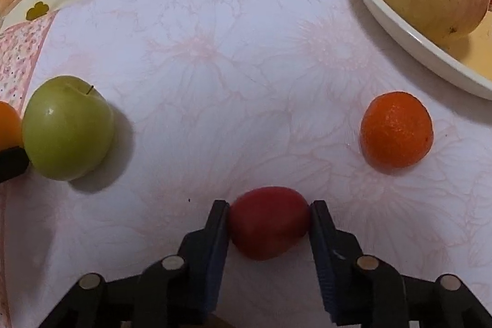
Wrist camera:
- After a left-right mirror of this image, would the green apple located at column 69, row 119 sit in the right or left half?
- Right.
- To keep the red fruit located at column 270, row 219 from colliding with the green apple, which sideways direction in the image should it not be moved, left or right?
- Left.
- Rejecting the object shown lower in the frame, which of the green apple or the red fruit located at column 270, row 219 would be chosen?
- The green apple.
